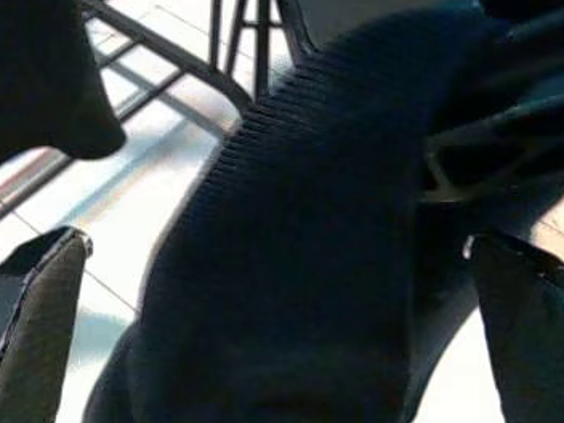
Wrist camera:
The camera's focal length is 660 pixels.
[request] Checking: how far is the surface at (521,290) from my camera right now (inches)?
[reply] Around 3.8 in
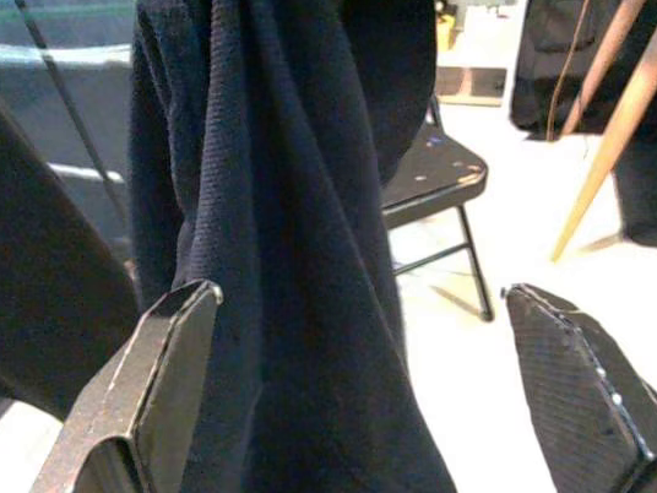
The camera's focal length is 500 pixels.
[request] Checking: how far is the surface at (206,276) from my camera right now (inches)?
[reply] Around 4.7 in
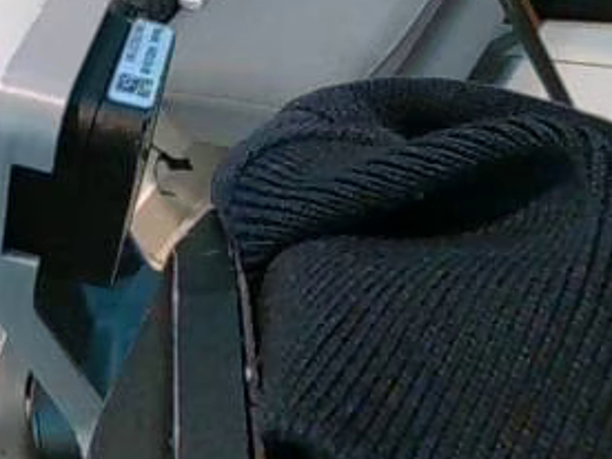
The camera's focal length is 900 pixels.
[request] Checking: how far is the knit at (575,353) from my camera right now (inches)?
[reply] Around 2.7 in
